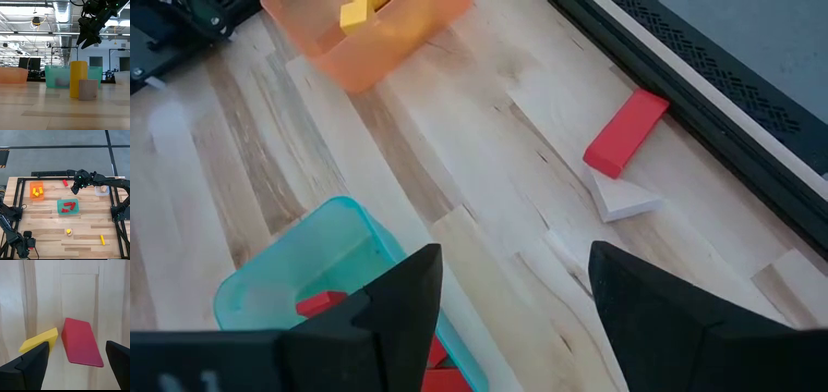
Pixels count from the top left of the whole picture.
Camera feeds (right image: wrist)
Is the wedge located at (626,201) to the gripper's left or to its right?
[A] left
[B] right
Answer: [B]
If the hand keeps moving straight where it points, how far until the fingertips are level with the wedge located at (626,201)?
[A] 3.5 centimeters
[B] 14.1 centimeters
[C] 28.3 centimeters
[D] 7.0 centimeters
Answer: [B]
